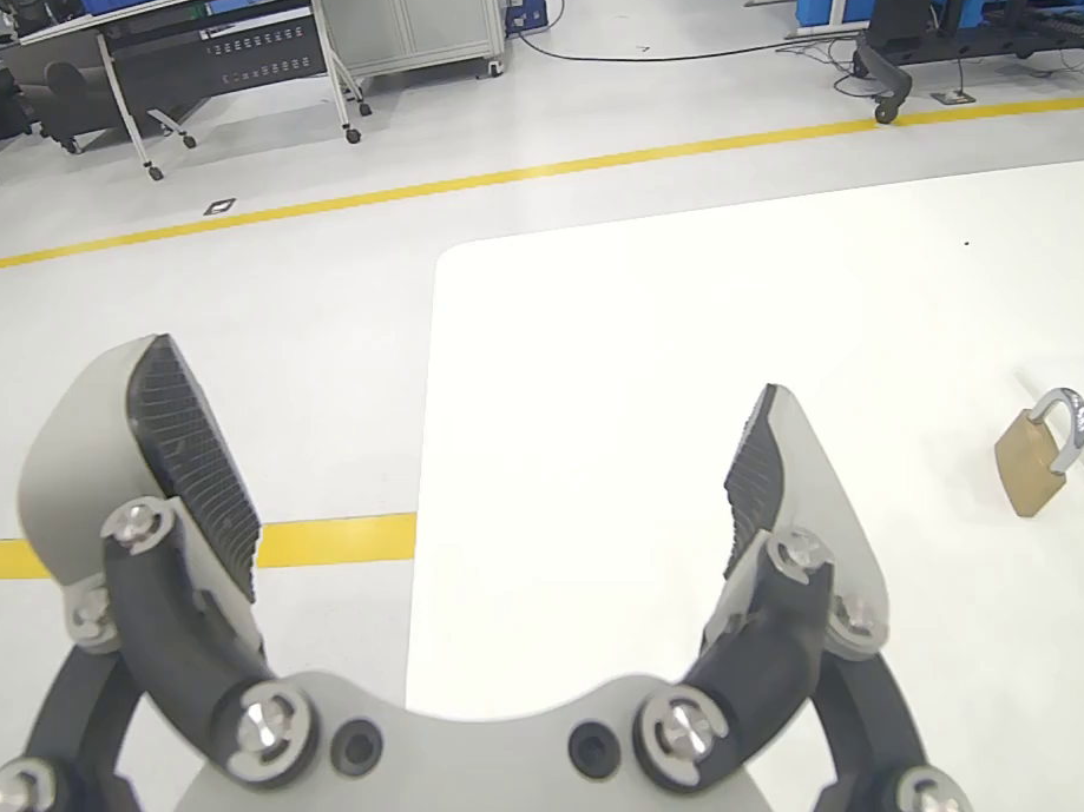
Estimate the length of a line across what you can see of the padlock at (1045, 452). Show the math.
Real size ~ 3.4 cm
Endpoints: (1013, 419), (1065, 472)
Size in the image = sqrt((1065 - 1013)**2 + (472 - 419)**2) = 74 px
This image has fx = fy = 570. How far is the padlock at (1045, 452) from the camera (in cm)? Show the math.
Distance = focal length * real size / size in the image = 570 * 3.4 / 74 = 26.2 cm
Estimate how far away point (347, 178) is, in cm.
239.9
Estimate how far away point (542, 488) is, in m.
0.330
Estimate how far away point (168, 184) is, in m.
2.760
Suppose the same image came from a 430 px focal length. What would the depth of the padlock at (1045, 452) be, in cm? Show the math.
Distance = focal length * real size / size in the image = 430 * 3.4 / 74 = 19.8 cm
